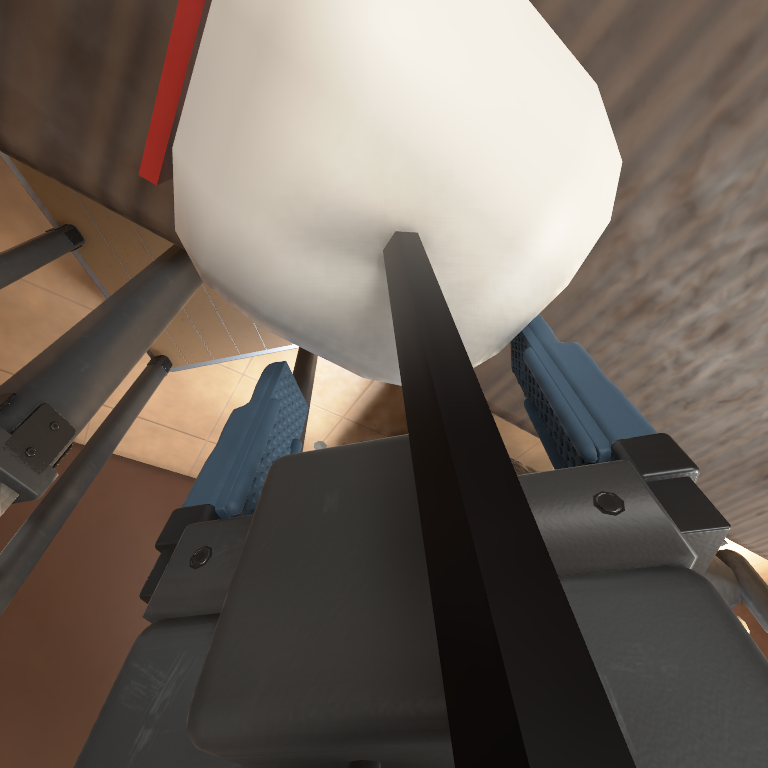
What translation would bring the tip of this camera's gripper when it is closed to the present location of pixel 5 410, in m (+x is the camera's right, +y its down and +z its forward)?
(-0.257, 0.026, 0.079)

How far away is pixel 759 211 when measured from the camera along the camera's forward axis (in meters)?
0.37

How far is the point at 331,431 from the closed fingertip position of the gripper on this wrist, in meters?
1.51

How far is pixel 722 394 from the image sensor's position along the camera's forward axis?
537 millimetres

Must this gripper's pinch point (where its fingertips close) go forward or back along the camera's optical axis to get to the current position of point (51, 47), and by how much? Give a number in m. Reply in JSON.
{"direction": "forward", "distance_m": 0.111}

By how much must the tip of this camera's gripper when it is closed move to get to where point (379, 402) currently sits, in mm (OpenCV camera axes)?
(-26, 88, 1376)

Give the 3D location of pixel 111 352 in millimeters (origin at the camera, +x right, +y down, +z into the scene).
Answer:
(-243, -28, 320)

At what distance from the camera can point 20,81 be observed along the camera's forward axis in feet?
0.92

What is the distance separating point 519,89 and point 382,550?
8.7 centimetres

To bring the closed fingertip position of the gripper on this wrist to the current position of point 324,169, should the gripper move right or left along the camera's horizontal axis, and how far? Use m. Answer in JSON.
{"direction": "left", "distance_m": 0.019}

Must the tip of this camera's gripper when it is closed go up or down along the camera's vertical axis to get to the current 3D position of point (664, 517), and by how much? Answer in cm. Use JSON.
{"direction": "down", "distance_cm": 3.0}

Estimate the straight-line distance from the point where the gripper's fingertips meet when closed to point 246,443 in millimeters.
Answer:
72

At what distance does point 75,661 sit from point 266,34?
1.76 meters

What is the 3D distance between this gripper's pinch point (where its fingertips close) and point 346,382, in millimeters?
1307

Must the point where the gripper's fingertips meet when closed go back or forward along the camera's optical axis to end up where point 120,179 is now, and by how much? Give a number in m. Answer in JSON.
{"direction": "forward", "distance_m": 0.166}

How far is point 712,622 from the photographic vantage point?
0.05 m

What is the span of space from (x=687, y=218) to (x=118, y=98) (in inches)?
21.21

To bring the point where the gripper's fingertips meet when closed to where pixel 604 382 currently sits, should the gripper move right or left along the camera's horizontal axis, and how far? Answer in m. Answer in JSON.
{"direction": "right", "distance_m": 0.054}

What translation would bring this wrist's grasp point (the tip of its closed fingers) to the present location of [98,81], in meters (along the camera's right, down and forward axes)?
(-0.232, -0.229, 0.124)

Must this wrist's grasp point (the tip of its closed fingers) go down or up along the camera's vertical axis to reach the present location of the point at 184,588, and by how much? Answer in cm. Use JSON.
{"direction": "down", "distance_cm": 4.8}
